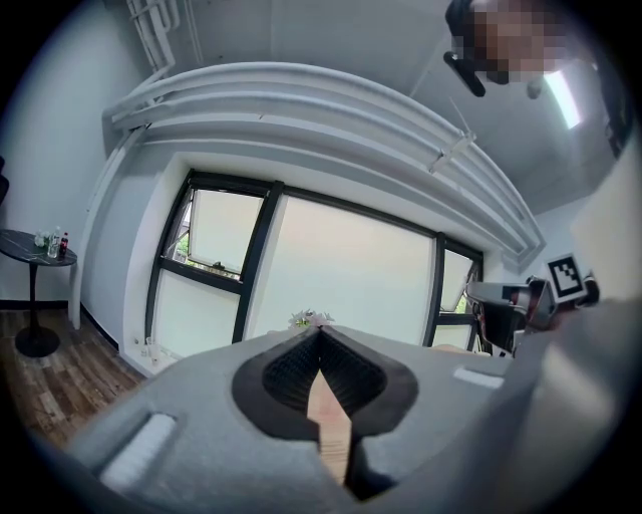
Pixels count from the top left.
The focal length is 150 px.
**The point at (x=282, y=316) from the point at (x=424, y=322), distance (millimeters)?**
Roughly 1335 millimeters.

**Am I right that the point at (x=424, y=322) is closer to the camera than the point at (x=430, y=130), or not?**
no

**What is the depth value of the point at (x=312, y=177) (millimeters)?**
About 1020 millimeters.

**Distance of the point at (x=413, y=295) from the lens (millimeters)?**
Somewhere near 1280 millimeters.

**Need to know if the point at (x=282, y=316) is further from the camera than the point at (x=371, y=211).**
no

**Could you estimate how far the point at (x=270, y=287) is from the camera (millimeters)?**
Looks like 1125 millimeters.

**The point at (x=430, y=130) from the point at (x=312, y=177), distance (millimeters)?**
Approximately 815 millimeters.

